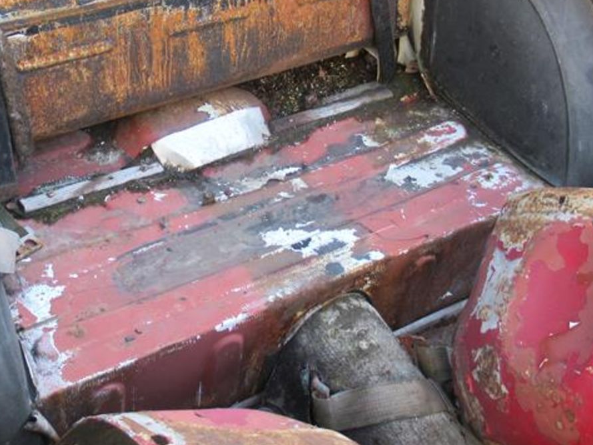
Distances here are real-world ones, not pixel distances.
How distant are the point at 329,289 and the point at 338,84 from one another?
0.83 m

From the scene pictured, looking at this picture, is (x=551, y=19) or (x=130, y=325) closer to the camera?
(x=130, y=325)

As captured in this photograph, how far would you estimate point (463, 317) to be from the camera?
5.73 feet

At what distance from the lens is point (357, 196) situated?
2.18 m

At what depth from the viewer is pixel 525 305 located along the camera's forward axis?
5.20 feet

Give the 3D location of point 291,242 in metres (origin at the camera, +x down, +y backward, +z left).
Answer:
(0.04, -2.02, 0.01)

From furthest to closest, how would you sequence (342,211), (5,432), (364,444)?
(342,211) > (364,444) > (5,432)

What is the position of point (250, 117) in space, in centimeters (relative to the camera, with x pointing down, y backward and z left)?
(-28, -232, 12)

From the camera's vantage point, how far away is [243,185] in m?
2.18

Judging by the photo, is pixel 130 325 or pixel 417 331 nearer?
pixel 130 325

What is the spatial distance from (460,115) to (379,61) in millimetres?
267

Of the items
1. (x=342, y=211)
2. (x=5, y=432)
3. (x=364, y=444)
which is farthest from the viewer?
(x=342, y=211)

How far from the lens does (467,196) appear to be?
87.4 inches

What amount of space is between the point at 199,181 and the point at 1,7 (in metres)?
0.64

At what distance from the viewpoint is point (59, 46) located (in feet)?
6.27

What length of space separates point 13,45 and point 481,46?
1.19 metres

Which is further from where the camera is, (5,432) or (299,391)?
(299,391)

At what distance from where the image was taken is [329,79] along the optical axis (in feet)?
8.43

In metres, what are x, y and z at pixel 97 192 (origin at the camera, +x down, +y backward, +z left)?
(-0.07, -2.09, 0.47)

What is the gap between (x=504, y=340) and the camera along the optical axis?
160 cm

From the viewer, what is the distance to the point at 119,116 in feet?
7.02

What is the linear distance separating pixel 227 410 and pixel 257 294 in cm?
52

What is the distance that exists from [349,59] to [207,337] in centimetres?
112
